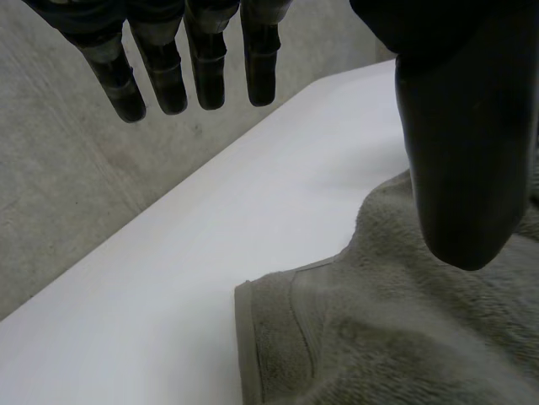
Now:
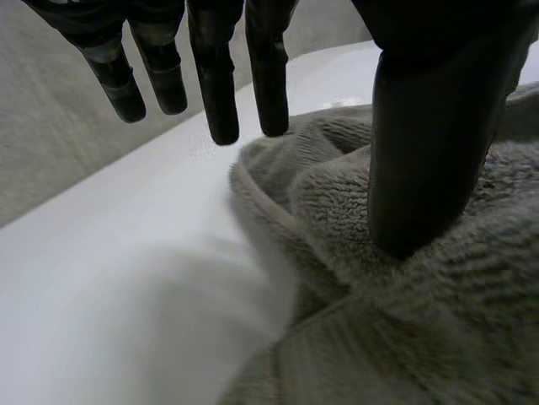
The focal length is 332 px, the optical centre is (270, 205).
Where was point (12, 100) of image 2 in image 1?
[78, 169]
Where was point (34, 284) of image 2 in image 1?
[99, 308]
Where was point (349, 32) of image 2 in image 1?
[362, 48]
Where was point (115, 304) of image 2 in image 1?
[147, 323]
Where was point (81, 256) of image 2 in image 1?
[128, 287]
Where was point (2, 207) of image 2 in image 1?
[77, 247]
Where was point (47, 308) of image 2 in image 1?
[107, 325]
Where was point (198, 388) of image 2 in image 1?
[185, 377]
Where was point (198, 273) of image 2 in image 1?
[197, 301]
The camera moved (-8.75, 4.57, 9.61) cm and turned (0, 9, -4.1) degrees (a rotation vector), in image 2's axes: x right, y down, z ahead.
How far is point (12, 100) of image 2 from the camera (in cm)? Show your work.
Match in image 1: (78, 169)
Lens distortion: small
Without the rotation = (78, 169) rotated by (0, -9, 4.1) degrees = (4, 148)
Disparity in y = 148 - 100 = 48 px
Pixels from centre = 148 - 205 = -57 px
Depth = (focal length · move down - pixels from centre · move ahead) / disparity = (332 · 4.57 - (-57) · 9.61) / 48 = (1517.24 - (-547.77)) / 48 = 2065.01 / 48 = 43.0 cm
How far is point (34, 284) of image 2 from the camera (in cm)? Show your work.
Match in image 1: (99, 308)
Lens distortion: small
Without the rotation = (99, 308) rotated by (0, -9, 4.1) degrees = (19, 303)
Disparity in y = 303 - 284 = 19 px
Pixels from centre = 303 - 205 = 98 px
Depth = (focal length · move down - pixels from centre · move ahead) / disparity = (332 · 4.57 - 98 · 9.61) / 19 = (1517.24 - 941.78) / 19 = 575.46 / 19 = 30.3 cm
